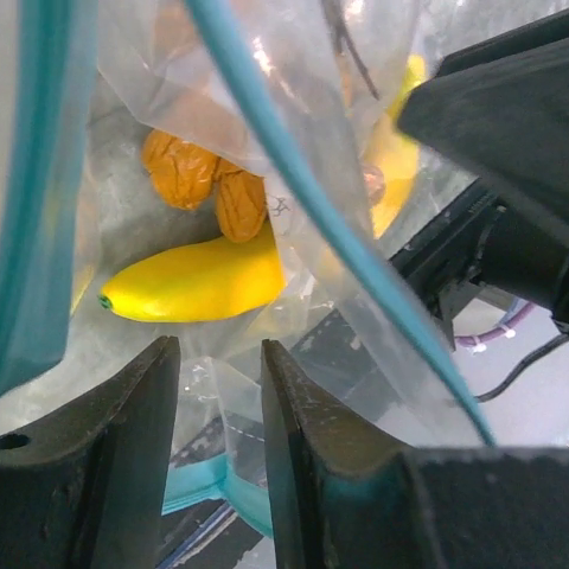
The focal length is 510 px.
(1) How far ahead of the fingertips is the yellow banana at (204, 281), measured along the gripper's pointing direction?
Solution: 51 mm
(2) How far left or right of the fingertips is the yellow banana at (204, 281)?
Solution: left 8 mm
